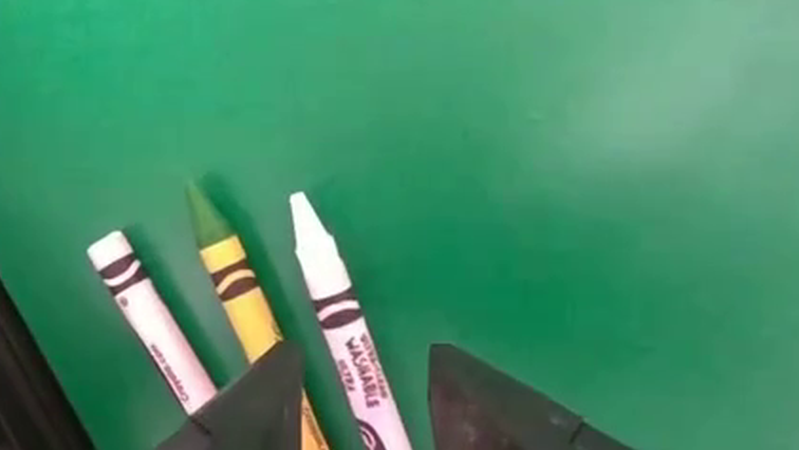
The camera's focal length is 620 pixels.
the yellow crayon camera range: 12.6 cm
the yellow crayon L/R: left
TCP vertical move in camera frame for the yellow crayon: up
